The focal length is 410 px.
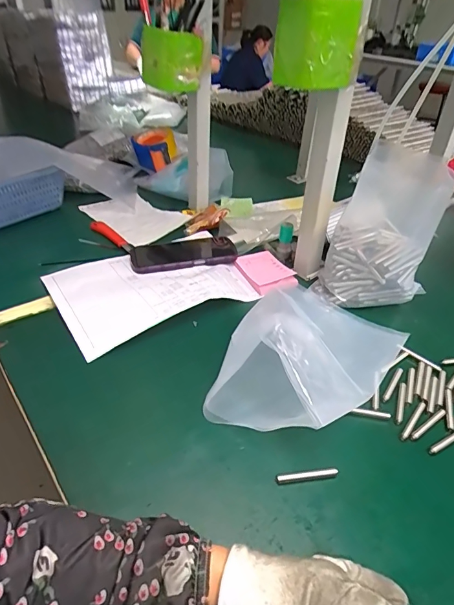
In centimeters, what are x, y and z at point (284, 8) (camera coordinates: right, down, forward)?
(6.2, -31.7, 44.4)

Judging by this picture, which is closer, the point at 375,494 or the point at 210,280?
the point at 375,494

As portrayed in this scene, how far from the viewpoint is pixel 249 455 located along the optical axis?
40.4 centimetres

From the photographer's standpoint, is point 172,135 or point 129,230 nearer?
point 129,230

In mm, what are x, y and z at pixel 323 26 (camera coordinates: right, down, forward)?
(97, -279, 417)

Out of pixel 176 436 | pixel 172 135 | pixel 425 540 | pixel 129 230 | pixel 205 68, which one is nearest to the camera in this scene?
pixel 425 540

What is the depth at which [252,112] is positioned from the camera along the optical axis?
4.684 ft

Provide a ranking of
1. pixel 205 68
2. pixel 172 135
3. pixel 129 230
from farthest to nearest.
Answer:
pixel 172 135 → pixel 129 230 → pixel 205 68

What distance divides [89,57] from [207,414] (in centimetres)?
172.7

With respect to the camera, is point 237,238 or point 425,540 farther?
point 237,238

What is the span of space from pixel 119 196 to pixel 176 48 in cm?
36.0

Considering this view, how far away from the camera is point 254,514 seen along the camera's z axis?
361 millimetres

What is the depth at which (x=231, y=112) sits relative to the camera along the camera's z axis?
4.945ft

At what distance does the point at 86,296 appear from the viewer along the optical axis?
0.625 meters

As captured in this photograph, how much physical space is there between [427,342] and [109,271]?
1.610ft

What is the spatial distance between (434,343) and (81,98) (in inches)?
66.66

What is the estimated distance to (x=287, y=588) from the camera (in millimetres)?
264

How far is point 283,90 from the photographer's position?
1.282m

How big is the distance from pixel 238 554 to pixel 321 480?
0.129 meters

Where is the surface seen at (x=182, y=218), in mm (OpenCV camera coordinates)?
(-87, -162, 798)

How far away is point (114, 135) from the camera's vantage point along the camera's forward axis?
1.200 metres

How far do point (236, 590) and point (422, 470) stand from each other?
0.231 metres

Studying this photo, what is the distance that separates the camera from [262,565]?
0.912 ft
